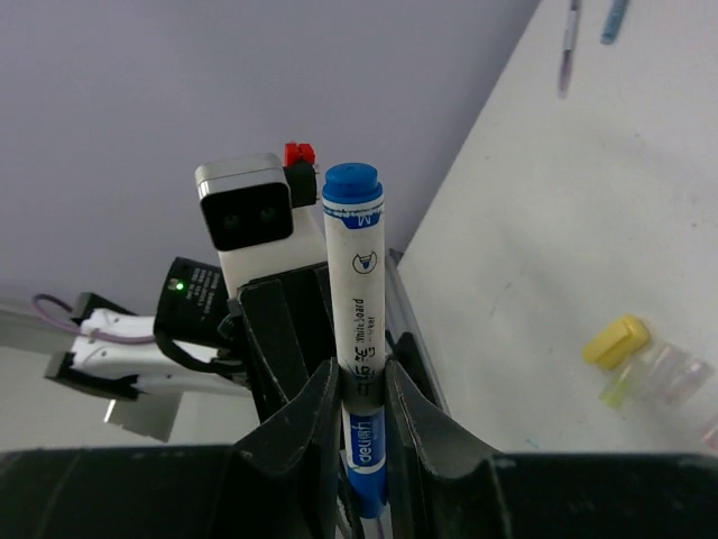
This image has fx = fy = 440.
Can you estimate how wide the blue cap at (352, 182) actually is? 1.2 cm
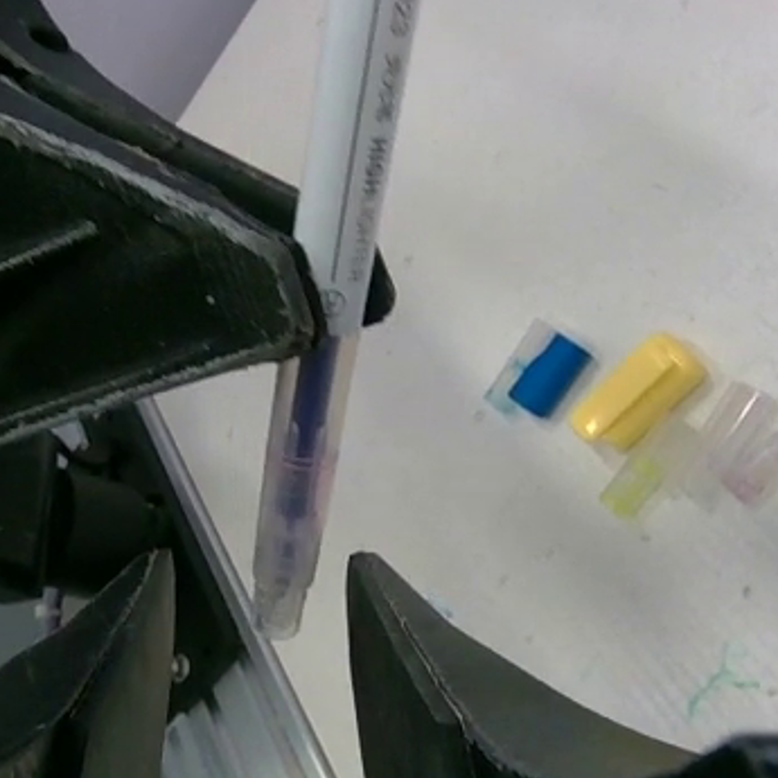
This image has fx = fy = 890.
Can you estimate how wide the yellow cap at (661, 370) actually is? 2.3 cm
